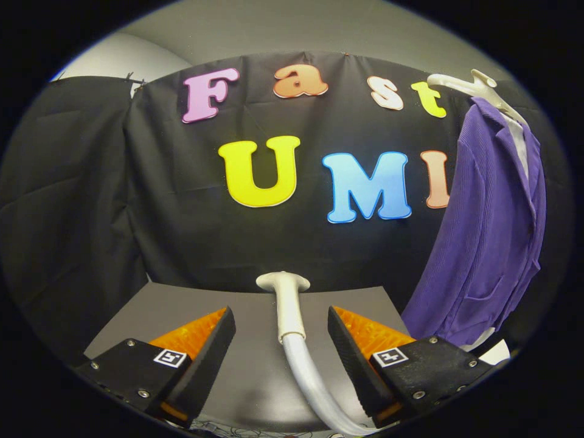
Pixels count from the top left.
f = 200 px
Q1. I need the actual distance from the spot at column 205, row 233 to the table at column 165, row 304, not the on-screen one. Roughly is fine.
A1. 518 millimeters.

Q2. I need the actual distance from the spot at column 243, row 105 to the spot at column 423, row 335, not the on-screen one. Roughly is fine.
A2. 1049 millimeters.

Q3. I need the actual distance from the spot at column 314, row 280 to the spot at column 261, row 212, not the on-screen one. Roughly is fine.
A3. 413 millimeters.

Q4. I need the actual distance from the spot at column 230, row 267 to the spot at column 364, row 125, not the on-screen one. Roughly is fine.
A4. 908 millimeters.

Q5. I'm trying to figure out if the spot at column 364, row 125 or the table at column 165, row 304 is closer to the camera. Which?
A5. The table at column 165, row 304.

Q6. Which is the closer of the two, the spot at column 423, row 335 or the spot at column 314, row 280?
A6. The spot at column 423, row 335.

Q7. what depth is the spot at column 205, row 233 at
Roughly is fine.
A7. 782 millimeters.

